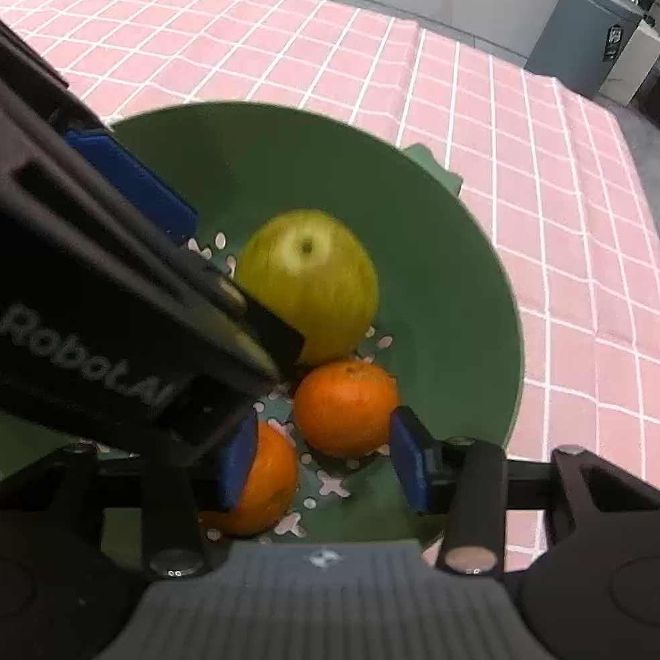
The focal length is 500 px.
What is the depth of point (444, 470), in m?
0.102
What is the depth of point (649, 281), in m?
0.330
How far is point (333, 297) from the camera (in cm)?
18.4
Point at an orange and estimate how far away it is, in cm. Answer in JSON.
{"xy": [345, 401], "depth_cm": 17.4}
